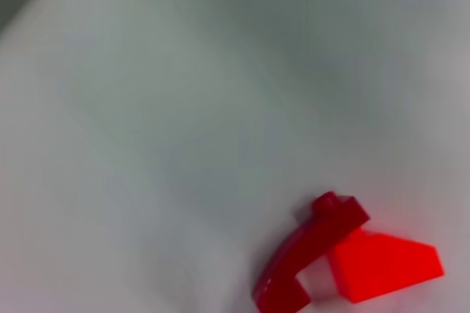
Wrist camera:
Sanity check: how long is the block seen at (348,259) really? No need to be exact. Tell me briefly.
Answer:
Around 3 cm, longest side.
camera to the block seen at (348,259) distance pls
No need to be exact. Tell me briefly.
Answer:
Approximately 18 cm.
